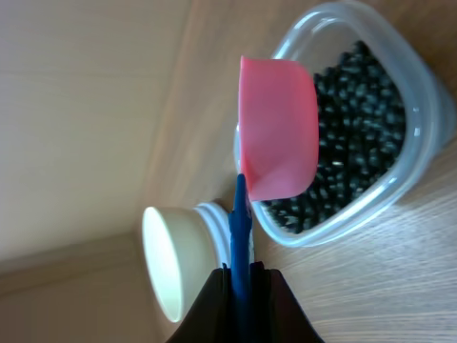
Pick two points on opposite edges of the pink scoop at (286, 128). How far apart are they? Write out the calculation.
Physical size ≈ 3.4 cm
Edge pixels: (239, 128), (317, 128)
Size in pixels = 317 − 239 = 78 px
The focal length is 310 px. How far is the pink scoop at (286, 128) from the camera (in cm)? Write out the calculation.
Depth = focal length × physical size / size in pixels = 310 × 3.4 / 78 = 13.5 cm
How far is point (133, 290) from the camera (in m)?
1.098
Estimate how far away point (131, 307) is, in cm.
106.9
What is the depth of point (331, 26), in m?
0.179
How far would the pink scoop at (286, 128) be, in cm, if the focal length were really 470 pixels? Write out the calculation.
Depth = focal length × physical size / size in pixels = 470 × 3.4 / 78 = 20.5 cm
